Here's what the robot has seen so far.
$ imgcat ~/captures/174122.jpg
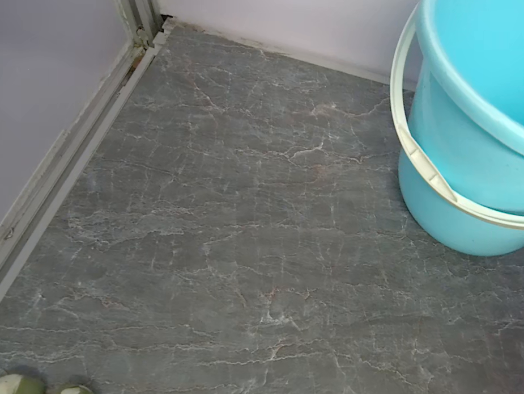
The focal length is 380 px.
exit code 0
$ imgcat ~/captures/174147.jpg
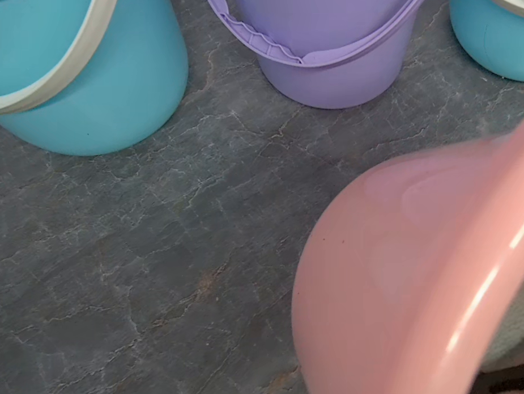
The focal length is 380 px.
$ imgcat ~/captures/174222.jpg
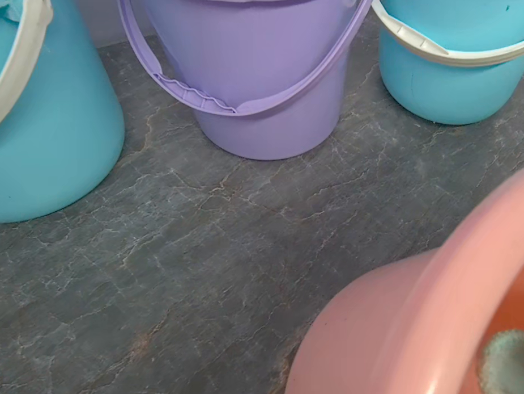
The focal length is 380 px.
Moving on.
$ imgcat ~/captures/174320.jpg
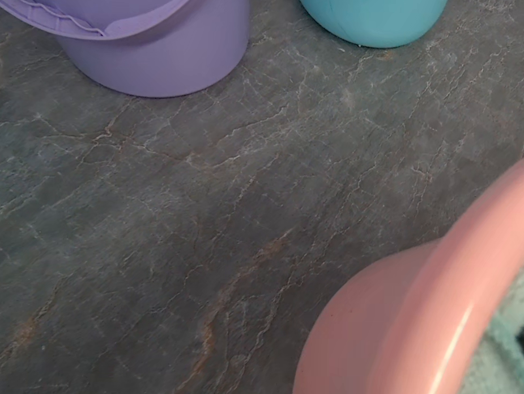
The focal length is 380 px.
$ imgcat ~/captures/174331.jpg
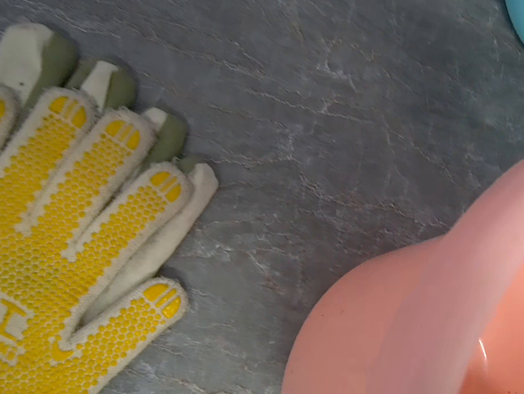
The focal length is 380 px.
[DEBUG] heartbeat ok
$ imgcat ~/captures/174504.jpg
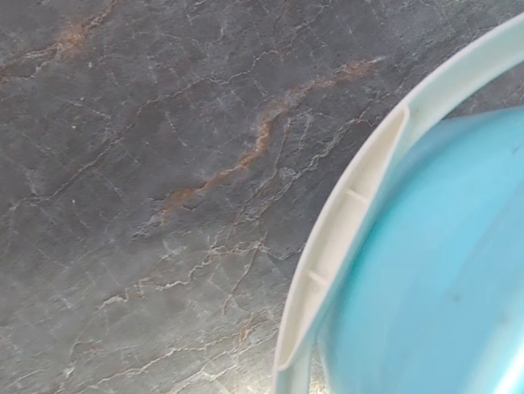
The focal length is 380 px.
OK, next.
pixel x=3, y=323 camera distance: 25.1 cm.
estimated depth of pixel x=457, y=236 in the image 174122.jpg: 32.6 cm.
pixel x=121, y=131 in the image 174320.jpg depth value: 36.8 cm.
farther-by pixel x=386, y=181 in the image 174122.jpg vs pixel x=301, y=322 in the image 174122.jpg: 7.6 cm.
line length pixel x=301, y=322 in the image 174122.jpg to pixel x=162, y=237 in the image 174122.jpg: 14.8 cm.
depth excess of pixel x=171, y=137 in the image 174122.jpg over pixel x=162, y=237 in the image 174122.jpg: 6.3 cm.
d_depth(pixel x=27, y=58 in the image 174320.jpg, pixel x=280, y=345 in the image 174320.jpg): 12.9 cm.
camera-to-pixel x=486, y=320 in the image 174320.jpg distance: 5.9 cm.
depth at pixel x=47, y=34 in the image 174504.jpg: 26.4 cm.
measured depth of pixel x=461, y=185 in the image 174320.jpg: 32.9 cm.
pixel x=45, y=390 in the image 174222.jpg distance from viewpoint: 32.0 cm.
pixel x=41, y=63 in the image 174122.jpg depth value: 46.5 cm.
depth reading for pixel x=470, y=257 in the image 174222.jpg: 6.2 cm.
